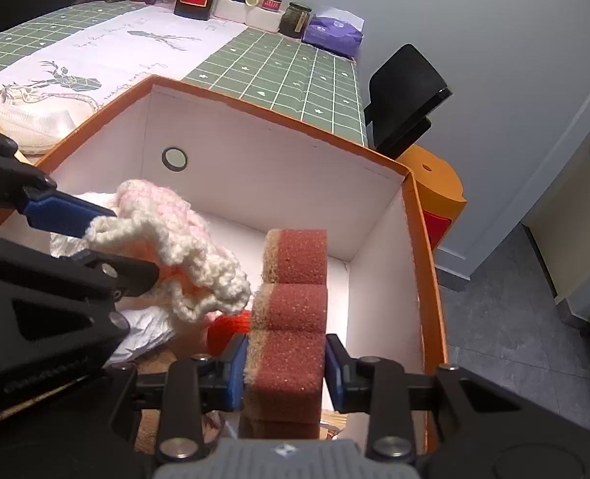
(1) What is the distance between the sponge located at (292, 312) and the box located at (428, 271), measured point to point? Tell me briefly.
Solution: ~0.093 metres
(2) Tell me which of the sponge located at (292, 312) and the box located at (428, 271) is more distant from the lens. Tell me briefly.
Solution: The box sits farther back.
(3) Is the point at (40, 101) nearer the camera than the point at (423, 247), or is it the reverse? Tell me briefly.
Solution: That's the point at (423, 247).
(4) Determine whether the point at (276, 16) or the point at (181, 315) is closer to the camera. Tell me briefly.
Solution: Closer: the point at (181, 315)
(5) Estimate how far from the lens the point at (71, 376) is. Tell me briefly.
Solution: Maybe 0.075 metres.
